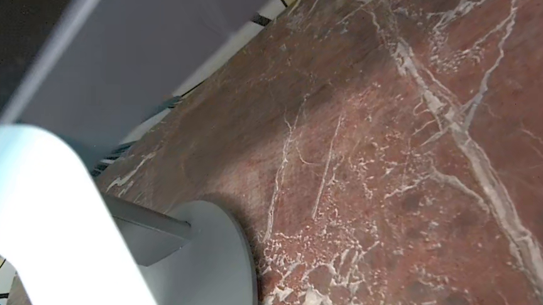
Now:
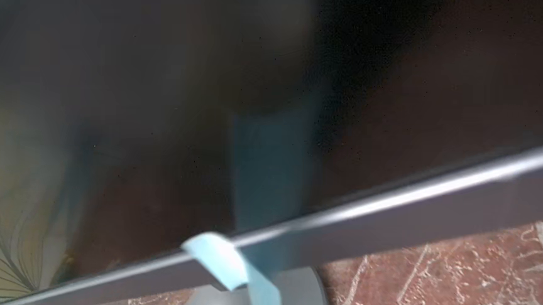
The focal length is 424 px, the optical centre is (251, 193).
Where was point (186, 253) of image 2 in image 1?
moved
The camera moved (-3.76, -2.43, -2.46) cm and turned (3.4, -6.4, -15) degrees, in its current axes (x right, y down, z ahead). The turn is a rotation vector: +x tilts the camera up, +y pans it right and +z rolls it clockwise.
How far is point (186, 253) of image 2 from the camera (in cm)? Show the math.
Same point in image 1: it moved, so can't triangulate
Depth by eye ≈ 12.1 cm
